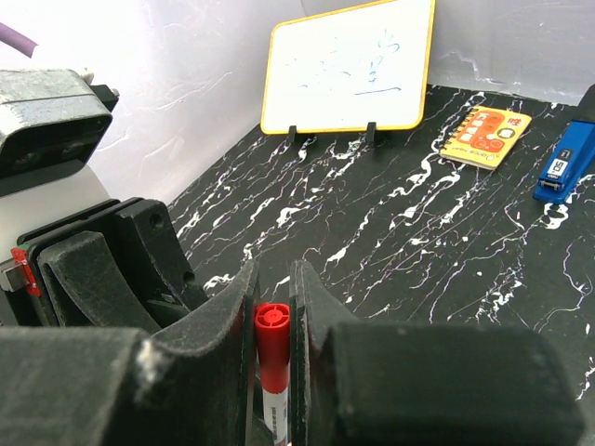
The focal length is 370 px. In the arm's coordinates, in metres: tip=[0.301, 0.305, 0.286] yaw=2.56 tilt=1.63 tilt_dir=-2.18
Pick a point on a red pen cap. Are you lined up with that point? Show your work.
Red pen cap: at (271, 322)
Where the gripper would land if lowered vertically: (401, 428)
Offset right in the image ≈ 0.004 m
Offset up in the image ≈ -0.031 m (measured parallel to the ground, though from here the point appears above the landing spot)
Image right, in the arm's axes = (cos(yaw), sin(yaw)) = (cos(2.56), sin(2.56)) = (-0.836, 0.549)
Image up, in the arm's axes = (-sin(yaw), cos(yaw)) = (-0.549, -0.836)
Move = offset right · image right + offset up · image up = 0.004 · (-0.836, 0.549) + (-0.031) · (-0.549, -0.836) = (0.014, 0.028) m
New position = tip + move = (0.301, 0.305) + (0.014, 0.028) = (0.315, 0.333) m
Distance to move = √(0.014² + 0.028²) = 0.031 m
Lined up (within 0.02 m)? 0.031 ≥ 0.02, so no
